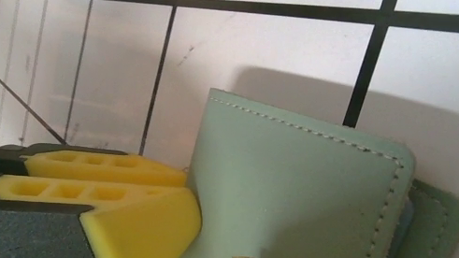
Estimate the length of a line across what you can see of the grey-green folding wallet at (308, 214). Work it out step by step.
True span ≈ 7.9 cm
Edges: (188, 181), (450, 253)
Span in pixels = √((450 − 188)² + (253 − 181)²) = 272 px
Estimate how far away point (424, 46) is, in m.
0.087
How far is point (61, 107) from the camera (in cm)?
26.4
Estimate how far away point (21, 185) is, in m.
0.112
